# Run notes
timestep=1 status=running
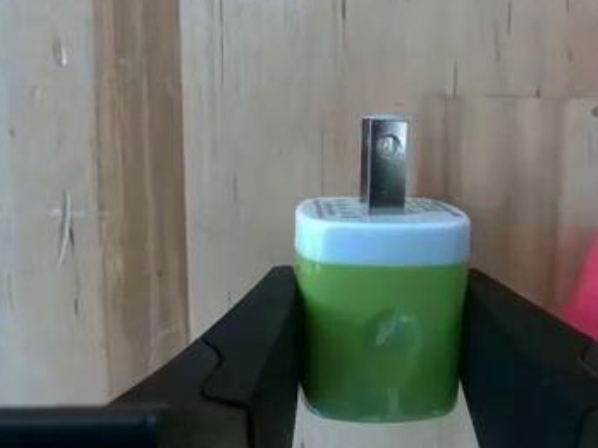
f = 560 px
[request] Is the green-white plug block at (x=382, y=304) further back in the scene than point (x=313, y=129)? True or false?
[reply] false
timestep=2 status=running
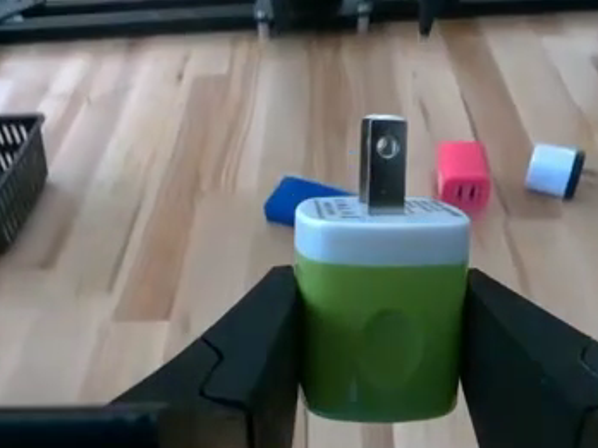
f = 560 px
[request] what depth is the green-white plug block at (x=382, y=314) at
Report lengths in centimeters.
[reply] 8.6 centimeters
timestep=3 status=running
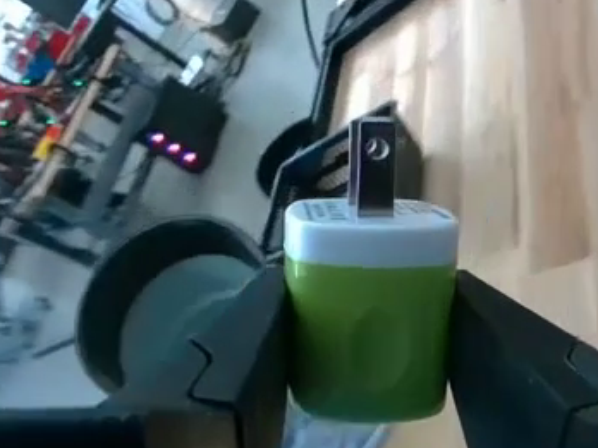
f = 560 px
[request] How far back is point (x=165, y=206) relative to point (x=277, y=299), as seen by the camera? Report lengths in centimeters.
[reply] 370.3 centimeters
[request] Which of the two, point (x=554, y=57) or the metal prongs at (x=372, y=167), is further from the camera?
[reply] point (x=554, y=57)
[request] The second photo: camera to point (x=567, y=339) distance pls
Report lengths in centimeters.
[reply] 7.4 centimeters
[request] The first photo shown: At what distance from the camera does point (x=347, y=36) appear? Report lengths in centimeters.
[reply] 10.8 centimeters
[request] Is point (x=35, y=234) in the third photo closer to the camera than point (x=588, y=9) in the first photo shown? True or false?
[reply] false
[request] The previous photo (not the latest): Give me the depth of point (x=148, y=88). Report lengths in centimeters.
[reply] 54.1 centimeters
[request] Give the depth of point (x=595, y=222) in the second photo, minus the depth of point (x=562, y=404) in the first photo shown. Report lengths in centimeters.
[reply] 31.2 centimeters
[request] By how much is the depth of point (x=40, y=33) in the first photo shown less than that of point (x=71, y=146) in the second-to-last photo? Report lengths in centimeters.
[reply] 37.8 centimeters
